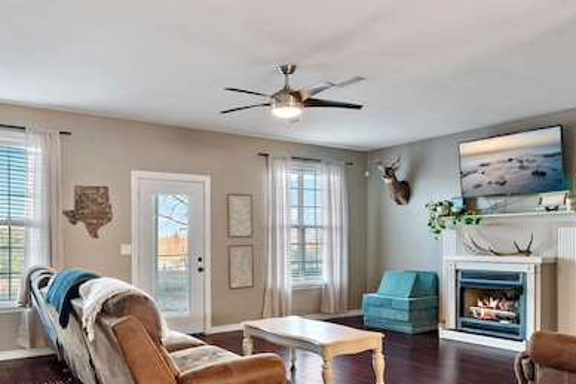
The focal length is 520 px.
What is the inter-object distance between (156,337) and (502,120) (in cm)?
549

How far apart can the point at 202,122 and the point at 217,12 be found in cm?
312

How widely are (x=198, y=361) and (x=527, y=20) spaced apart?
315cm

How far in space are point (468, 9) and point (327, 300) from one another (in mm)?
5176

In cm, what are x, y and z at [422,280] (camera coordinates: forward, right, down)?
(722, 185, 124)

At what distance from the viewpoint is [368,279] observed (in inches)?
336

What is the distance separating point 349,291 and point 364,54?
4.83m

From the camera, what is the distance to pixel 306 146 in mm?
7966

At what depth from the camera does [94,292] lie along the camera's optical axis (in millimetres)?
2857

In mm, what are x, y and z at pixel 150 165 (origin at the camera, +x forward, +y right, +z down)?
(6390, -1700, -321)

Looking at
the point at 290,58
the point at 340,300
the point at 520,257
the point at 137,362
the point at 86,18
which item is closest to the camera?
the point at 137,362

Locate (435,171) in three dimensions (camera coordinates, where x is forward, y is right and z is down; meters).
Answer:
(7.56, 2.09, -0.28)

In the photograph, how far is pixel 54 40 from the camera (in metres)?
3.80

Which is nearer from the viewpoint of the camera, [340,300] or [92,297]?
[92,297]

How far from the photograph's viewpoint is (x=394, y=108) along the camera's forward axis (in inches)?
236

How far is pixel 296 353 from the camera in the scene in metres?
5.17

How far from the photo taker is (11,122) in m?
5.46

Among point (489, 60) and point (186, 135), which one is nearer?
point (489, 60)

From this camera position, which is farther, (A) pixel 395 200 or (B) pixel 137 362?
(A) pixel 395 200

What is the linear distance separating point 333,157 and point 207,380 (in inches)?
236

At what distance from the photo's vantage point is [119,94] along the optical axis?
5.20 m

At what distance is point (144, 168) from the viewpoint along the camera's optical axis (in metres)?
6.33

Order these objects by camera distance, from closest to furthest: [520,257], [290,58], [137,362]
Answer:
[137,362] → [290,58] → [520,257]
